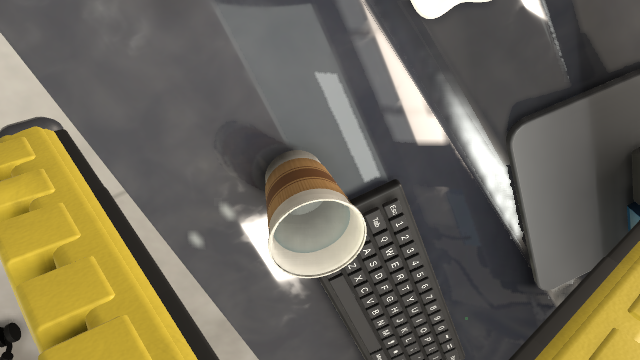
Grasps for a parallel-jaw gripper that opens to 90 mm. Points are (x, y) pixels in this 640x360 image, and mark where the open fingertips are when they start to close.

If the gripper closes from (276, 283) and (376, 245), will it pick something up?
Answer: No

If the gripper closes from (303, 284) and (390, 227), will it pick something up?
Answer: No

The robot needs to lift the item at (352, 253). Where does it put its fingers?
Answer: [[251, 219], [354, 180]]

